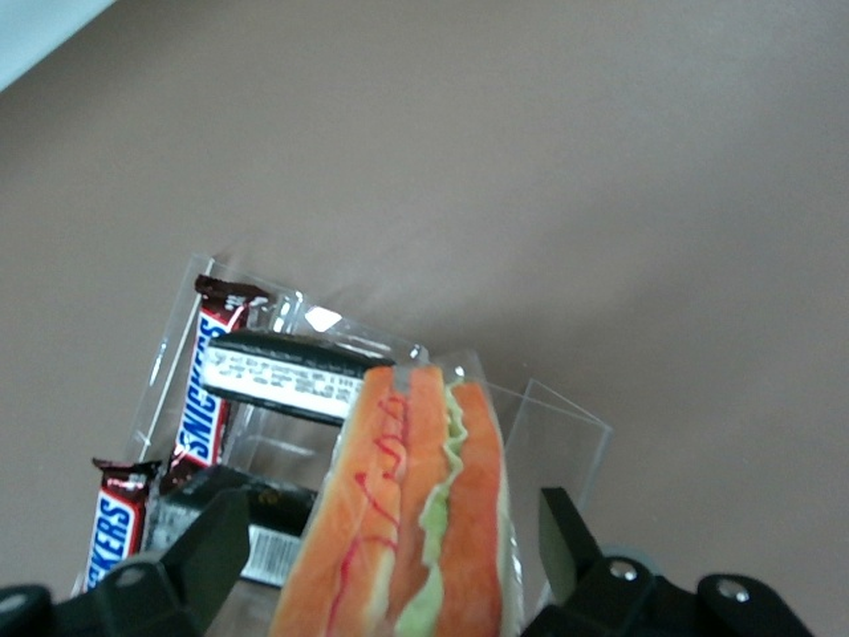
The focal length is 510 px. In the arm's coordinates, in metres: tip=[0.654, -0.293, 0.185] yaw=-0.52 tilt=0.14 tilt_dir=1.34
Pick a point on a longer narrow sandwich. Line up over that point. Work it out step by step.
Longer narrow sandwich: at (402, 556)
Where the gripper would land: (398, 494)
Offset right in the image ≈ 0.004 m
Offset up in the image ≈ -0.003 m
Image right, in the arm's axes = (cos(yaw), sin(yaw)) = (cos(-0.52), sin(-0.52)) = (0.868, -0.497)
Image up, in the arm's axes = (-sin(yaw), cos(yaw)) = (0.497, 0.868)
Move = offset right × image right + offset up × image up = 0.004 × (0.868, -0.497) + (-0.003) × (0.497, 0.868) = (0.002, -0.005) m
Goal = tip + move = (0.654, -0.293) + (0.002, -0.005) = (0.656, -0.298) m
Distance to move = √(0.002² + (-0.005)²) = 0.005 m
Lined up before moving (within 0.02 m)? 0.005 < 0.02, so yes
